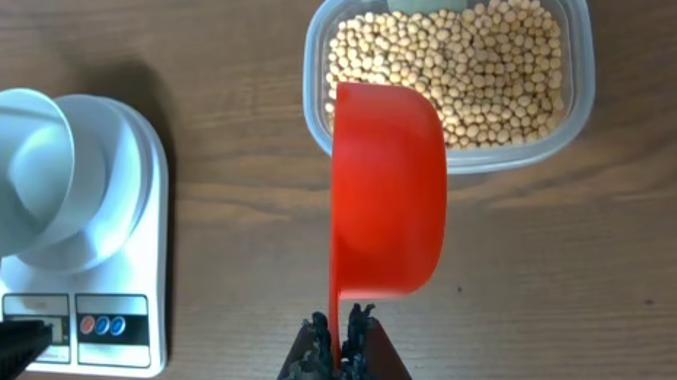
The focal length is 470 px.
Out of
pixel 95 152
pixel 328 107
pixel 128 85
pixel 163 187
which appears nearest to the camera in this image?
pixel 328 107

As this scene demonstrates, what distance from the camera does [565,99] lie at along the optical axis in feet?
0.85

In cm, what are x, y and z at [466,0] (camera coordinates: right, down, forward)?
(7.8, -11.6, 28.9)

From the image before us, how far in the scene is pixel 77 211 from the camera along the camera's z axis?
0.32m

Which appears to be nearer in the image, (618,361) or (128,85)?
(618,361)

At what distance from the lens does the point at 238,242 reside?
1.181 feet

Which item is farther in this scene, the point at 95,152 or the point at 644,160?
the point at 95,152

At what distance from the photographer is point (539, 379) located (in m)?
0.30

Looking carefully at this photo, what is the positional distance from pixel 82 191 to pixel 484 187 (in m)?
0.27

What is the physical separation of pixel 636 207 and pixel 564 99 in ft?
0.31

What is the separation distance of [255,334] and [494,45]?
254 mm

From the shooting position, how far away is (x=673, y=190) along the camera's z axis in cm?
29.5

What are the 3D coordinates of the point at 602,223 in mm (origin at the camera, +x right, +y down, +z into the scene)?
(167, 21, 302)

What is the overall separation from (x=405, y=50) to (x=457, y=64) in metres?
0.03

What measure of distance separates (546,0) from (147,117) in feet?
1.02

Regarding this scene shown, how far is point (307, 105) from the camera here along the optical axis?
0.28m

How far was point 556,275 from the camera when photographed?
0.995 feet

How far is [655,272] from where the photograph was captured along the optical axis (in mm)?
290

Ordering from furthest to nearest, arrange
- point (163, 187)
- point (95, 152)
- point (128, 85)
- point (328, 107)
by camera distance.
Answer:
point (128, 85), point (163, 187), point (95, 152), point (328, 107)

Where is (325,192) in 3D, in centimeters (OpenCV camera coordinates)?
(-1.0, 0.2, 34.9)

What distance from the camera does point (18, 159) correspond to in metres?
0.37

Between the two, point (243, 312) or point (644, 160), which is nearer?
point (644, 160)

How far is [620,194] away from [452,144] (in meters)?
0.12
